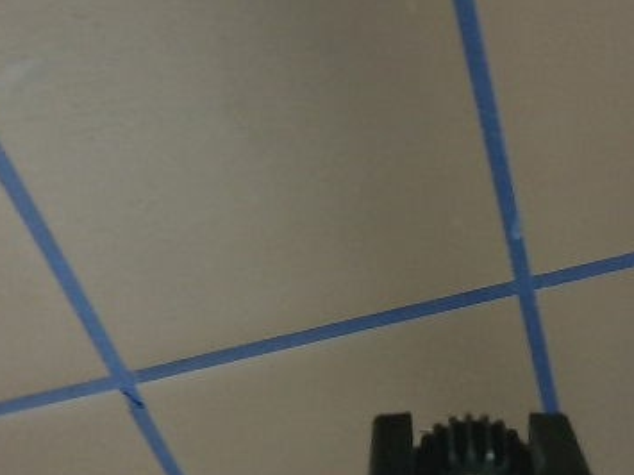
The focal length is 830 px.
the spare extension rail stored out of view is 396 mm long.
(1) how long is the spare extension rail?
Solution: it's 396 mm long.
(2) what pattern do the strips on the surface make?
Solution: they cross each other to make a grid.
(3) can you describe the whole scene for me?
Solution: the camera looks at a flat tan-brown surface crossed by strips of blue tape that form a grid. at the bottom edge, towards the right, there's a dark, blurry shape with two blocky sides and a ridged middle, probably part of the gripper. the surface otherwise looks mostly empty and the lighting is fairly dim.
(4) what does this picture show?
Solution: a plain brownish surface marked with blue tape lines, with a dark gripper-like part poking in at the bottom.
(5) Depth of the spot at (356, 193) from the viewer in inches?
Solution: ~17.1 in
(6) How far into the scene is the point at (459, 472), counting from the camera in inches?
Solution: ~5.8 in
